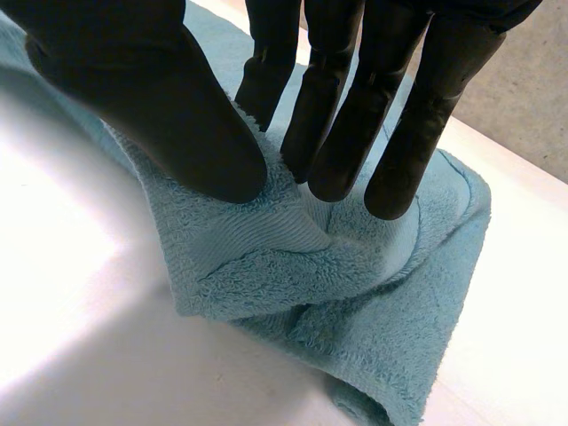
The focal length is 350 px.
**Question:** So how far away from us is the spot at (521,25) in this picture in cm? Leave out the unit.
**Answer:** 50.8

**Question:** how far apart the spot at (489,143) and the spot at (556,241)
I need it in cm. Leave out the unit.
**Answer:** 20.1

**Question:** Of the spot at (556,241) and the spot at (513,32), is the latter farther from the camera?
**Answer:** Yes.

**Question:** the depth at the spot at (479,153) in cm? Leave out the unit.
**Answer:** 53.2

